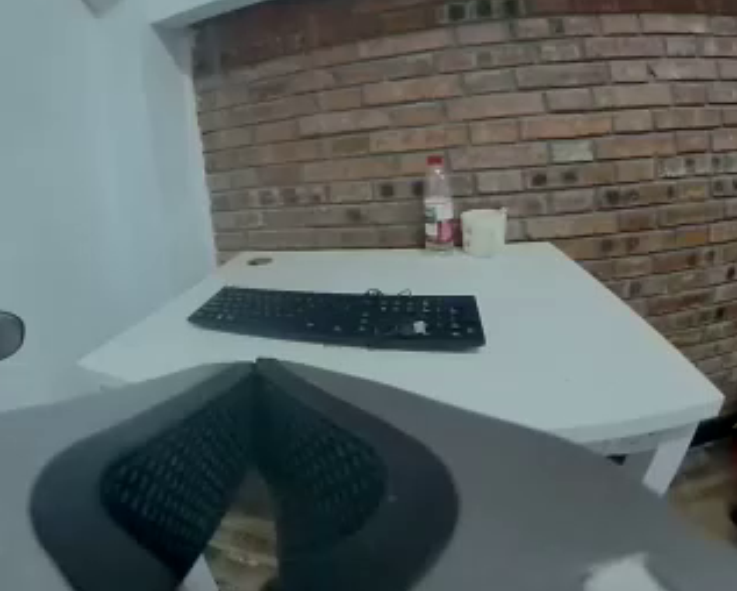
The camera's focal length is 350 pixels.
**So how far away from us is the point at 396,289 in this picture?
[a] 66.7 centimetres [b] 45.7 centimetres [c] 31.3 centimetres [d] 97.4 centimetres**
[a]

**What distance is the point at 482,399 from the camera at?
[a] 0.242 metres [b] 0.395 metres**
[b]

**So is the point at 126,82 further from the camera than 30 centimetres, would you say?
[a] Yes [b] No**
[a]

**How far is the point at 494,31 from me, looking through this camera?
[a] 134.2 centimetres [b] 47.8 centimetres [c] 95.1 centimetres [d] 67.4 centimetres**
[d]

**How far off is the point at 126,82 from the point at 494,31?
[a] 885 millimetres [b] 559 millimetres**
[a]

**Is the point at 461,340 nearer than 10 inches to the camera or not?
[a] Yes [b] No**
[b]

